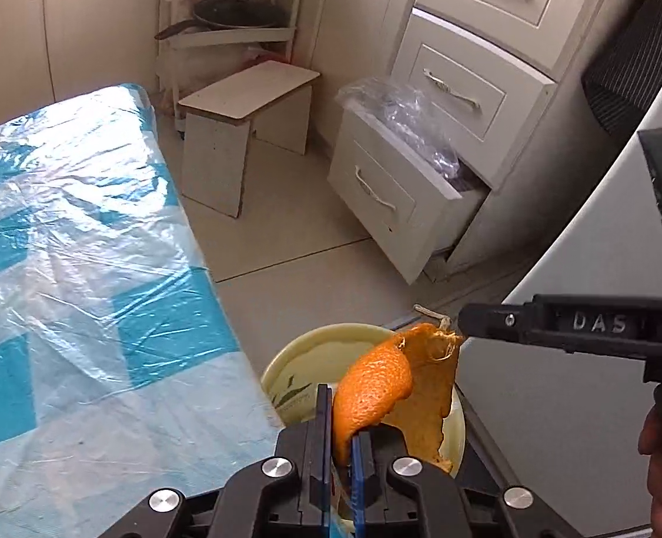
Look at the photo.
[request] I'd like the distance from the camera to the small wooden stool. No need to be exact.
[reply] About 0.65 m
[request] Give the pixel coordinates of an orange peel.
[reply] (377, 392)
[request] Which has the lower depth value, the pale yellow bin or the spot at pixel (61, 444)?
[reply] The spot at pixel (61, 444)
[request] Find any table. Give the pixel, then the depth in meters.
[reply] (60, 274), 0.17 m
